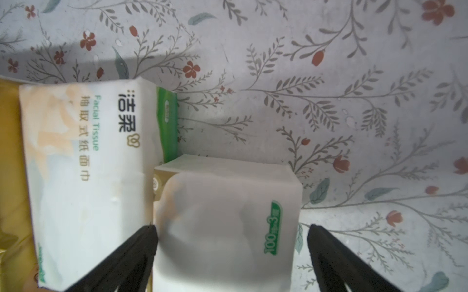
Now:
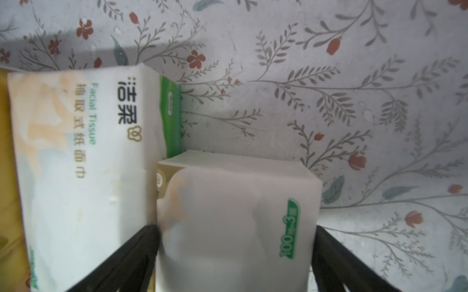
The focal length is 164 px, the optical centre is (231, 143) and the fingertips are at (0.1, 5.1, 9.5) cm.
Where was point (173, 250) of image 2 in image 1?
[169, 247]
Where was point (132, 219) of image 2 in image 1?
[132, 218]
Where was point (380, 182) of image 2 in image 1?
[362, 184]
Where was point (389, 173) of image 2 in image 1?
[370, 175]
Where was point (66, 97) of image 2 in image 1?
[72, 108]
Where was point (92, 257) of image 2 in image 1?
[95, 252]
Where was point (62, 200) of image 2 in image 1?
[68, 201]
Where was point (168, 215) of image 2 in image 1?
[164, 216]
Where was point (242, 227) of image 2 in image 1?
[230, 227]
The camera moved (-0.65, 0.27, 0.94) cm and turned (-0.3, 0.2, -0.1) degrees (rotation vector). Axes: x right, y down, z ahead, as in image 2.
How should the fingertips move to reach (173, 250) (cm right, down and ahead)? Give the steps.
In image 1: (169, 247)
Lens distortion: small
Corrected for the turn = (169, 247) rotated by (0.3, -0.2, 0.1) degrees = (168, 246)
Disparity in x = 168 - 173 = -5 px, too small to triangulate
Depth ≈ 9.0 cm
Right of the camera ≈ -3.2 cm
Down from the camera ≈ 5.5 cm
From the fingertips = (right, down, depth) - fingertips = (-3.2, 5.5, 9.0) - (0.1, 5.1, 9.5) = (-3.3, 0.4, -0.5) cm
Would closing now pinch that exact spot? maybe
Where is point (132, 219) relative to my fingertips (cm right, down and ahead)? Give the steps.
In image 1: (132, 218)
Lens distortion: small
Corrected for the turn = (132, 218) rotated by (0.3, -0.2, 0.1) degrees = (131, 217)
Disparity in y = 217 - 219 = -2 px, too small to triangulate
Depth ≈ 9.2 cm
Right of the camera ≈ -5.6 cm
Down from the camera ≈ 4.0 cm
From the fingertips = (right, down, depth) - fingertips = (-5.6, 4.0, 9.2) - (0.1, 5.1, 9.5) = (-5.7, -1.1, -0.3) cm
Would closing now pinch that exact spot? no
